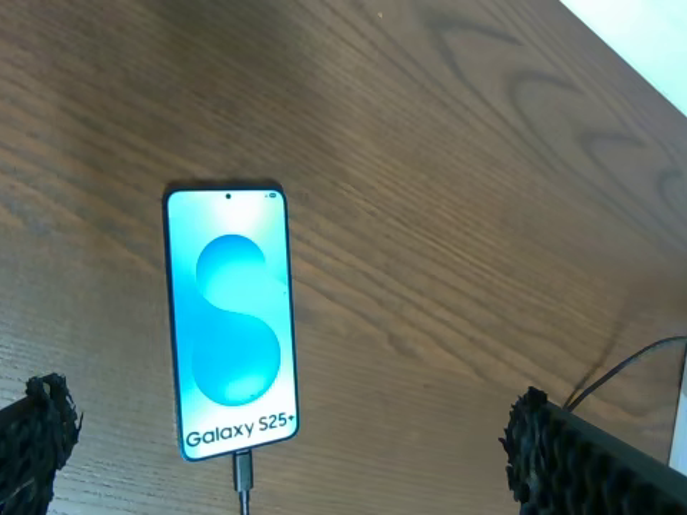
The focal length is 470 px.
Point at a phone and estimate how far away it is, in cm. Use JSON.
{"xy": [226, 229], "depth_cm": 27.3}
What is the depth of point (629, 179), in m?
0.467
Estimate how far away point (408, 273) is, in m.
0.343
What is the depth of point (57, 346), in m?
0.243
